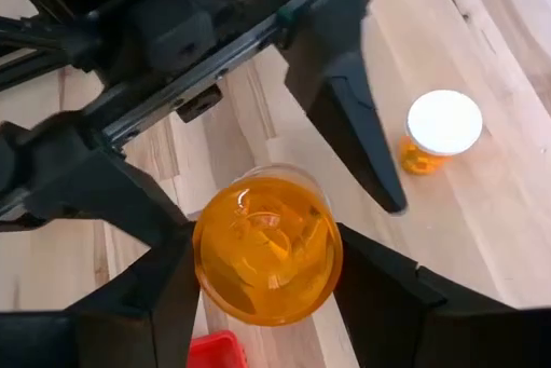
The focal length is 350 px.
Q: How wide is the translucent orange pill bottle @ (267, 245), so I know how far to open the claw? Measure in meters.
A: Around 0.038 m
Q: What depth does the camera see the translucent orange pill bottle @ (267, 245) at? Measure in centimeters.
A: Around 9.2 cm
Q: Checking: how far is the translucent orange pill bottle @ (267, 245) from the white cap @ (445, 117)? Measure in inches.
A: Around 7.9 in
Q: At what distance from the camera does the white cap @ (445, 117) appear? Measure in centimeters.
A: Around 23.1 cm
